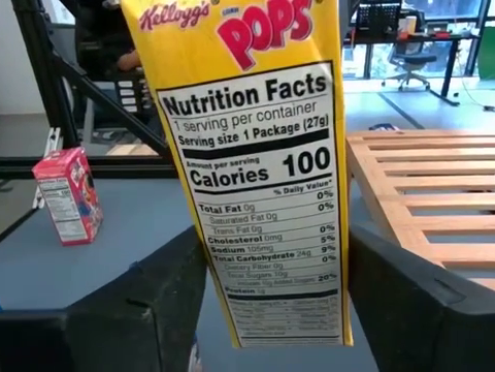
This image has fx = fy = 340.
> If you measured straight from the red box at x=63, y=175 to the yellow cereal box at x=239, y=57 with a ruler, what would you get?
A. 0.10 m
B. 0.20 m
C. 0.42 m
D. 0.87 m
C
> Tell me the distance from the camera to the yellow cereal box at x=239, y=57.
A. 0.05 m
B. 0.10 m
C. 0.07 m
C
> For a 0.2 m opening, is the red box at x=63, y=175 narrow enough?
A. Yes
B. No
A
